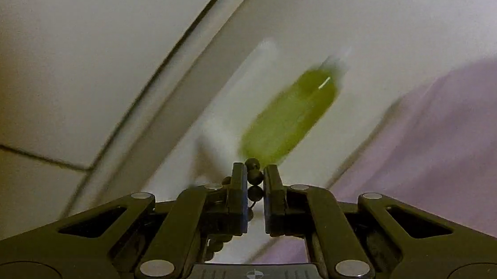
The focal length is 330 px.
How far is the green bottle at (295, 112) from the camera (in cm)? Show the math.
Actual size ≈ 5.6 cm
Edge pixels: (276, 95), (311, 127)
Size in the image = √((311 - 276)² + (127 - 95)²) = 47 px
Distance from the camera = focal length × actual size / size in the image = 330 × 5.6 / 47 = 39.3 cm
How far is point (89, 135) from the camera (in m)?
0.505
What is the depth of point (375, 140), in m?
0.354
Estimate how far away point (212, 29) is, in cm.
52.1
